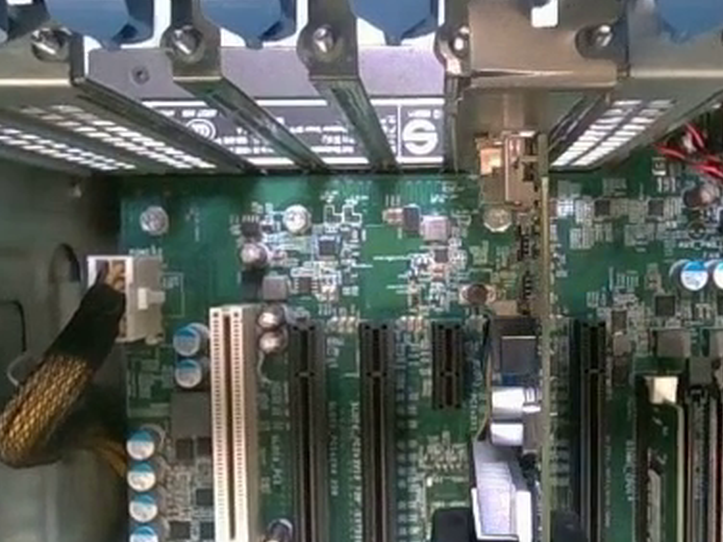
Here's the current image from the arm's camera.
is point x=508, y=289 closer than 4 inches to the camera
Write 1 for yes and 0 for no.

0

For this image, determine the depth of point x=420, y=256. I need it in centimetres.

22.2 centimetres

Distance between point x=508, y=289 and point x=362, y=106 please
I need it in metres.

0.098 metres

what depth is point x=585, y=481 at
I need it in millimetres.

214 millimetres

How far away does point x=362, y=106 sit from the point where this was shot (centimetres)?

13.8 centimetres

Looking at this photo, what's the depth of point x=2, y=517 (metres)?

0.183 metres

